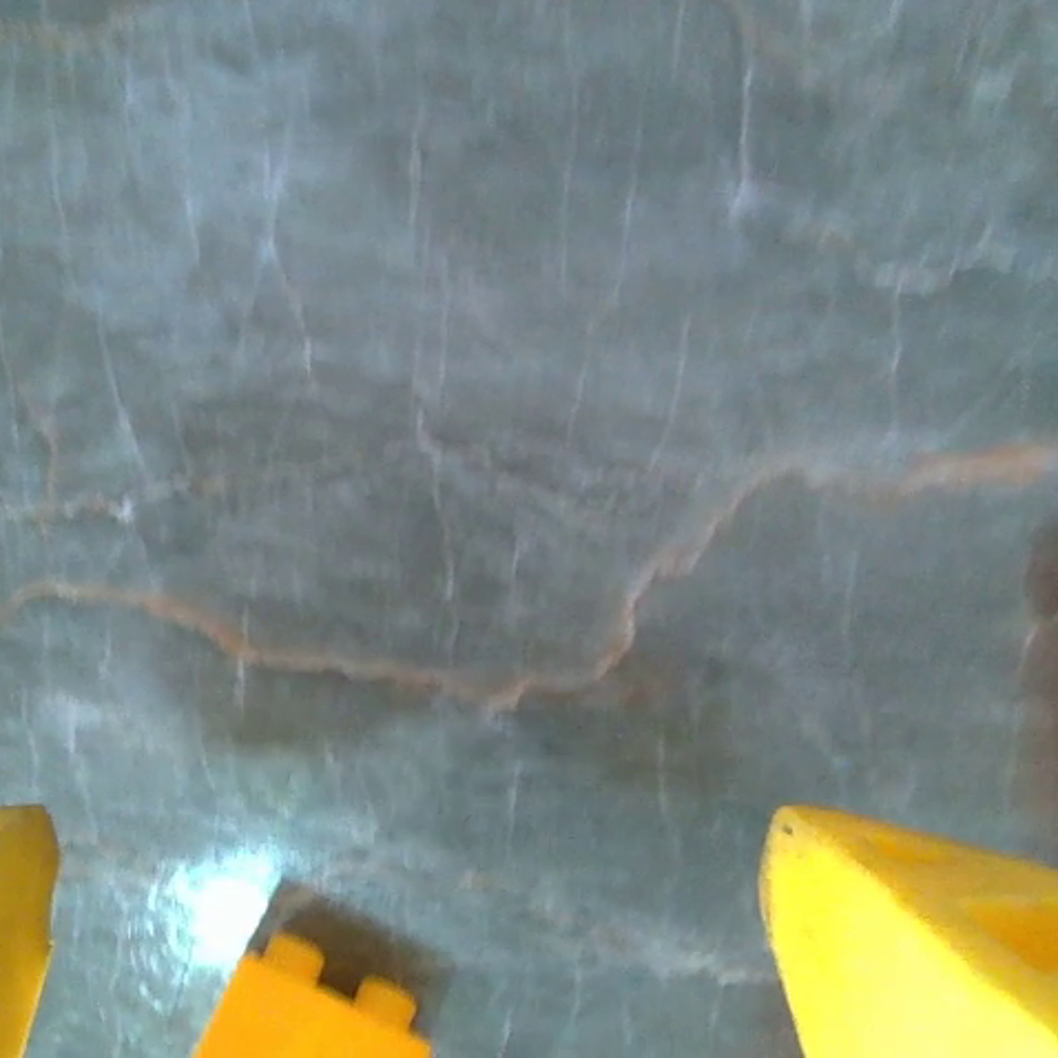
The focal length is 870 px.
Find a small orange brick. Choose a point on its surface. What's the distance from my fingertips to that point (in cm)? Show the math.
Where the fingertips would meet: at (413, 849), depth ≈ 9.3 cm
Small orange brick: at (295, 1012), depth ≈ 12.7 cm
Ahead = object depth − fingertip depth = 12.7 − 9.3 = 3.4 cm
Right of the fingertips ≈ -1.7 cm
Down from the fingertips ≈ 3.7 cm
Total distance = √(ahead² + right² + down²) = √(3.4² + (-1.7)² + 3.7²) = 5.3 cm
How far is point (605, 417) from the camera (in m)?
0.134
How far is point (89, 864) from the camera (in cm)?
14.2
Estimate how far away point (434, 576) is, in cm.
13.7
